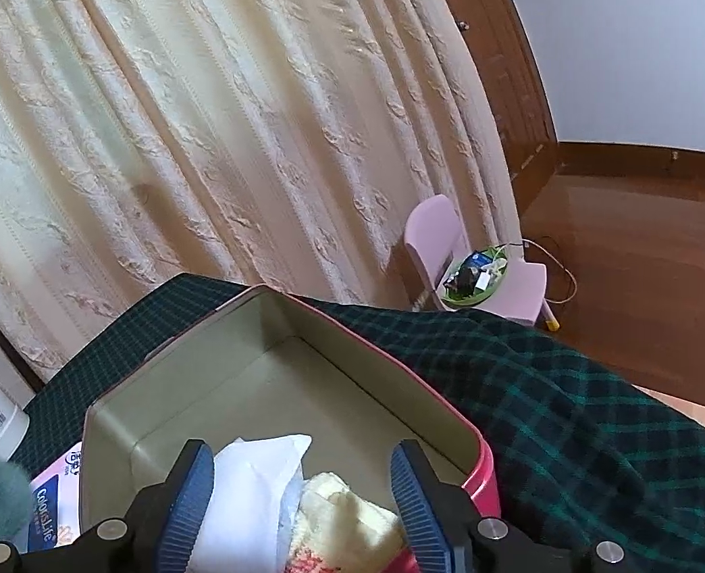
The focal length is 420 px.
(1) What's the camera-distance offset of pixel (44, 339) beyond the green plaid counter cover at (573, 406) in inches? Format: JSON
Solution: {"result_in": 15.7}
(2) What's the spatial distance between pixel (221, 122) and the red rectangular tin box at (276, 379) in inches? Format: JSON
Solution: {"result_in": 24.4}
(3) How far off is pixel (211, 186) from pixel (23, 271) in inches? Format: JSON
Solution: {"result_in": 15.3}
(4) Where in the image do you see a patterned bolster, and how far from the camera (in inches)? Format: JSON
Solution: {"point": null, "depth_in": null}
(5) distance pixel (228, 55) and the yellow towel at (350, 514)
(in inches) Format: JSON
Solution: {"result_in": 31.3}
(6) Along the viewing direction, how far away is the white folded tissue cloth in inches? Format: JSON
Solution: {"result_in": 5.2}
